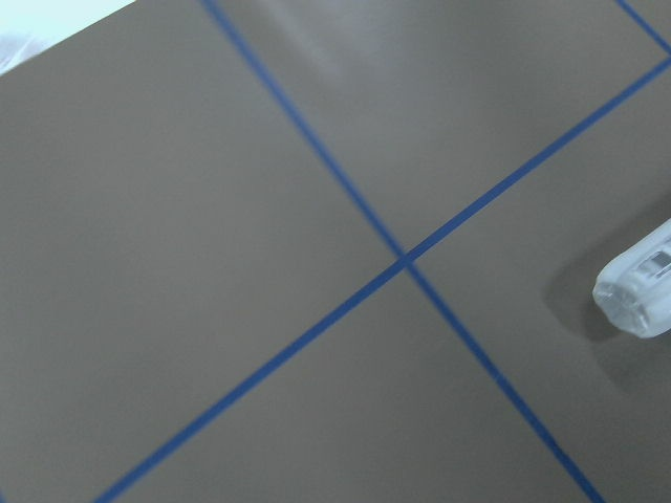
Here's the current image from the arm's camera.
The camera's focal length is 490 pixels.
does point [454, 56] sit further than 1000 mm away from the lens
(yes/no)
No.
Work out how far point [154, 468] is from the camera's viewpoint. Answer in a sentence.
The depth is 420 mm.
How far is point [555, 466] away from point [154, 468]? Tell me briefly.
About 356 mm.
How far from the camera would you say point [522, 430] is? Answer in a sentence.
That's 446 mm.
